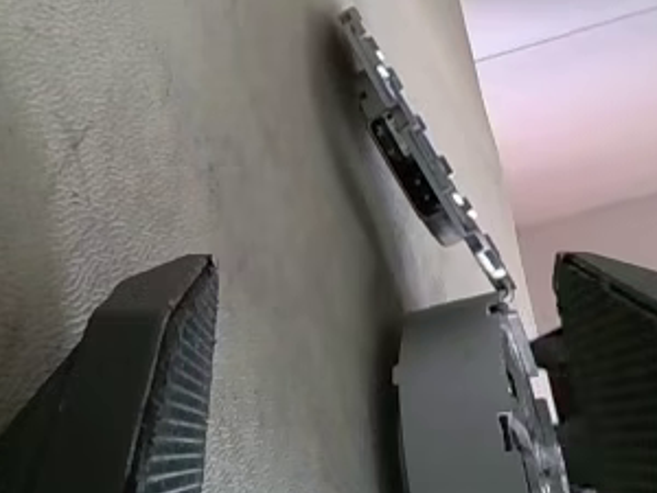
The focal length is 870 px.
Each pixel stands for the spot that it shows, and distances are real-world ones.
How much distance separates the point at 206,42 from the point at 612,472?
0.099 m

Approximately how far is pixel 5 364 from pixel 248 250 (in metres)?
0.072

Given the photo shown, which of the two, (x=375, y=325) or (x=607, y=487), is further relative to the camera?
(x=375, y=325)

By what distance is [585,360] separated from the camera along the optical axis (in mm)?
101

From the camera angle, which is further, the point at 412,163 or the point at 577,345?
the point at 412,163

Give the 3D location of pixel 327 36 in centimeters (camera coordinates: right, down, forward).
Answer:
(0.0, -5.9, 23.9)

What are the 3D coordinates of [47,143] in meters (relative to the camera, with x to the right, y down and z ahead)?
(-0.033, -0.012, 0.100)

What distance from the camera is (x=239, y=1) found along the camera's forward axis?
0.175m

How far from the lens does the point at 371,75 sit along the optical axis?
0.227m

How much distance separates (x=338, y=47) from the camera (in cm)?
24.7

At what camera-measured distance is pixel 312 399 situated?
0.169 m

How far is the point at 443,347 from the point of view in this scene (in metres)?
0.197

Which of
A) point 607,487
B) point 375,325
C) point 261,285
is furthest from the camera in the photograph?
point 375,325

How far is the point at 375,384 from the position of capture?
21.1 centimetres

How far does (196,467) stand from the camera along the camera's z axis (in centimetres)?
9.4

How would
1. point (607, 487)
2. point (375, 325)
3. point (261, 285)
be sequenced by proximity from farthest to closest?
point (375, 325) → point (261, 285) → point (607, 487)

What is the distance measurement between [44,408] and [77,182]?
3.7 cm

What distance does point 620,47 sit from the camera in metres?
0.913

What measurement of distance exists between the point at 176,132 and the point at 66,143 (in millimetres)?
30

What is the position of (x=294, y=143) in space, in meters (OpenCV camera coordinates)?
(-0.007, -0.023, 0.193)

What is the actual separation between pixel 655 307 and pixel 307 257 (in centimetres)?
11.0

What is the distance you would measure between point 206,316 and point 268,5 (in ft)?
0.357

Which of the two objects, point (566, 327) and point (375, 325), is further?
point (375, 325)
